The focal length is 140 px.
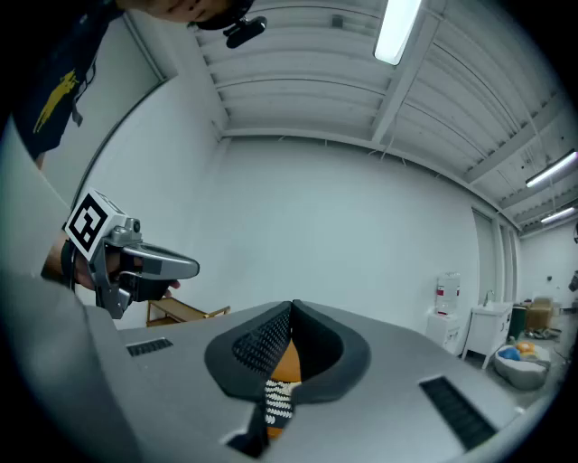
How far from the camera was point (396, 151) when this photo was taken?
4.668 ft

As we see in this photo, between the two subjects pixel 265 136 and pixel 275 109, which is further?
pixel 265 136

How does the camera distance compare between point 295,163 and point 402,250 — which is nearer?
point 402,250

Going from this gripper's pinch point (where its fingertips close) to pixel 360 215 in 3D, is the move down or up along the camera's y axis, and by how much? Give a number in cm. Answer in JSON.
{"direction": "up", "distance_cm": 25.5}

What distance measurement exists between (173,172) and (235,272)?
48.27 inches

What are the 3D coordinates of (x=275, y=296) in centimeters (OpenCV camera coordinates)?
(-13.6, 57.0, 118.8)

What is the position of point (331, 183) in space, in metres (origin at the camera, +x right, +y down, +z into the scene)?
(0.491, -0.596, 1.497)

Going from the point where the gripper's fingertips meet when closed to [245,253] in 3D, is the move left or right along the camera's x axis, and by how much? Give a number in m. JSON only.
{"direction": "left", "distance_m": 0.435}

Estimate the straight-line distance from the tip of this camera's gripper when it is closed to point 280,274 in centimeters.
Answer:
118.2

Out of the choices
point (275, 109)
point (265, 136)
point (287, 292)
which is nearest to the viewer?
point (287, 292)

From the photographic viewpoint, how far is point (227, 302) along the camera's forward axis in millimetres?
1174

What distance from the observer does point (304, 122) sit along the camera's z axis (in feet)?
5.022

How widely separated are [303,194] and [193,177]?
136.1 cm

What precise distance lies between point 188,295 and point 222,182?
54.06 inches

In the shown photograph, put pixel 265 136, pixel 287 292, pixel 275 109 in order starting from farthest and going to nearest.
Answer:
1. pixel 265 136
2. pixel 275 109
3. pixel 287 292

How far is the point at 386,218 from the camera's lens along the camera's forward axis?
1365 millimetres

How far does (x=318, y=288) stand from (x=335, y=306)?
239 millimetres

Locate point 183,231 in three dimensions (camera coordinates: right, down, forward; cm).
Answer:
(-125.5, -3.8, 137.7)

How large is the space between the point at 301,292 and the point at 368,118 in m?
2.237

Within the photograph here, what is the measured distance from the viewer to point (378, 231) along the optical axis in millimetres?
1328

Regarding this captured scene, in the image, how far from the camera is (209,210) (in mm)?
1448

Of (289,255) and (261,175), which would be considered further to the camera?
(261,175)

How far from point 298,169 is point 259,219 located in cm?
77.5

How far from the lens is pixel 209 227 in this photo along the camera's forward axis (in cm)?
139.0

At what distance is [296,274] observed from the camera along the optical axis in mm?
1237

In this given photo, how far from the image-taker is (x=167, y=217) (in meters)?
1.114

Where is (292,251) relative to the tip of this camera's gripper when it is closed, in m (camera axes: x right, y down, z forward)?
(0.029, 0.116, 1.190)
